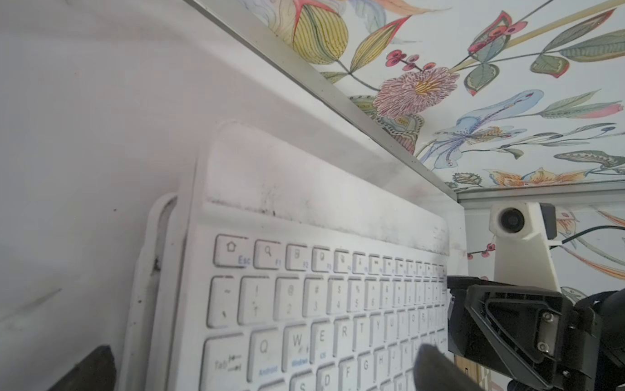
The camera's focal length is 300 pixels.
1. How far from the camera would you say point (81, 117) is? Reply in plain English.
Along the camera's viewing axis, point (81, 117) is 9.6cm out.
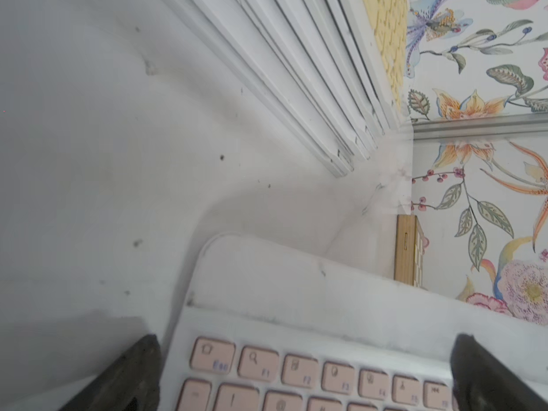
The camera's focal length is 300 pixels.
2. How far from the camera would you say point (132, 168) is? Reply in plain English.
Along the camera's viewing axis, point (132, 168) is 9.5cm out.
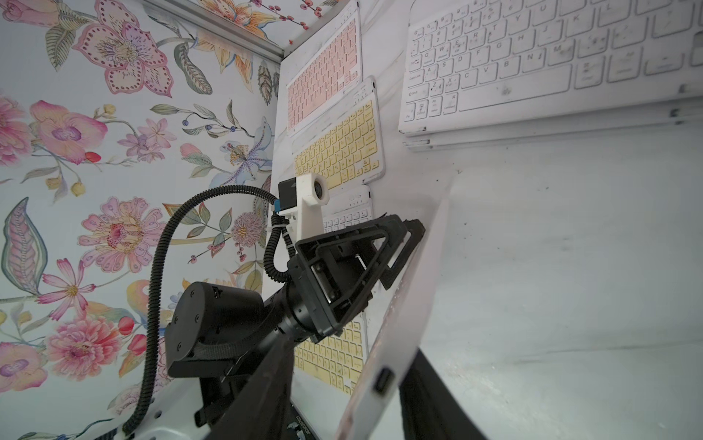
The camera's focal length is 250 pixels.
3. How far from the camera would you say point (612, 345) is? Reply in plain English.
Along the camera's viewing axis, point (612, 345) is 17.4cm out.
